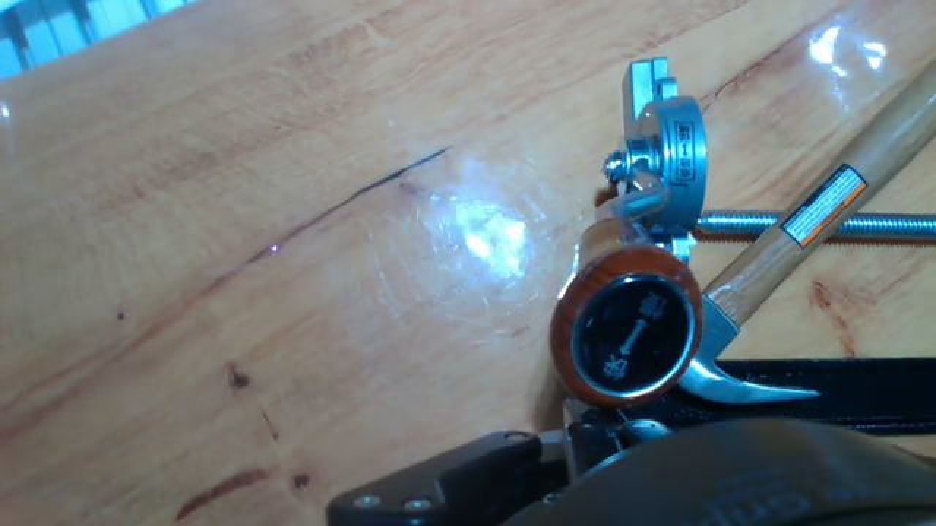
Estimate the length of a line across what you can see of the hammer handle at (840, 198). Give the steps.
Real span ≈ 2.8 cm
Edge pixels: (819, 177), (854, 212)
Span in the image = √((854 - 819)² + (212 - 177)²) = 49 px
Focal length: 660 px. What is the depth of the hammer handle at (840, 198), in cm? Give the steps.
Distance = focal length · real span / span in the image = 660 · 2.8 / 49 = 37.7 cm
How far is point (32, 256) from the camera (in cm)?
42.8
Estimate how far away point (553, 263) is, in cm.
42.4
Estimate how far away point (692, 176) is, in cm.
34.3
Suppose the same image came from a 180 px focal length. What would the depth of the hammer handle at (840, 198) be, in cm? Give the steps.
Distance = focal length · real span / span in the image = 180 · 2.8 / 49 = 10.3 cm
